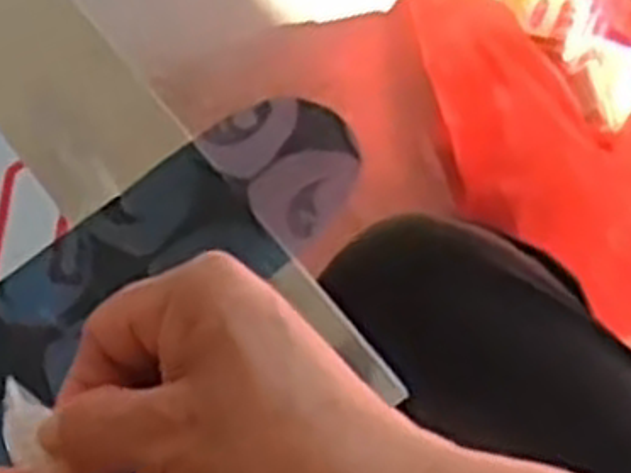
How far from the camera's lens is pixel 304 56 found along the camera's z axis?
0.997m

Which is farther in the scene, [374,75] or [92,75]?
[374,75]

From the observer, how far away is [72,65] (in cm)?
47.2

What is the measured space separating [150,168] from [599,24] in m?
0.562

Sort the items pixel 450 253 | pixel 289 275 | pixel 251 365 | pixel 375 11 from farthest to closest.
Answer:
pixel 375 11
pixel 450 253
pixel 289 275
pixel 251 365

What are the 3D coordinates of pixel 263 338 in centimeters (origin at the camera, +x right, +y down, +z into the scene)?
(-1.3, 2.6, 31.2)

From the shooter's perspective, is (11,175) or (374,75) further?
(374,75)

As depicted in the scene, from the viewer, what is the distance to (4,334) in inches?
17.46

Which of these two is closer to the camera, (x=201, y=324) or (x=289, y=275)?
(x=201, y=324)

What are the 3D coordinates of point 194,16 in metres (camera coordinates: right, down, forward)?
(-0.105, -0.192, 1.070)

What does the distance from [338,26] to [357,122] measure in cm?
10.2

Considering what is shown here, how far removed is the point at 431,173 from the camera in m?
0.960

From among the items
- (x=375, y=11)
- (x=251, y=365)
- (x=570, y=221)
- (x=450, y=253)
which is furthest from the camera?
(x=375, y=11)

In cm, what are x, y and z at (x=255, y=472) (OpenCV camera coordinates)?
(-1.4, 5.6, 29.6)

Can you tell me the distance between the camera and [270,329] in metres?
0.316

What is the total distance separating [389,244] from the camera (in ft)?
1.718

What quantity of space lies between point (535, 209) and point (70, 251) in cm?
49.7

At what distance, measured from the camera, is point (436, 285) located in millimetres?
513

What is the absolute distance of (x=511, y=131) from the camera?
2.999 feet

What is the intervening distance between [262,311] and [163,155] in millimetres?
164

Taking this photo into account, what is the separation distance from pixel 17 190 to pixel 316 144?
0.115 metres

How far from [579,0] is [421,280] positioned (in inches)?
19.20

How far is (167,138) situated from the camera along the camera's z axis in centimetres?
47.1
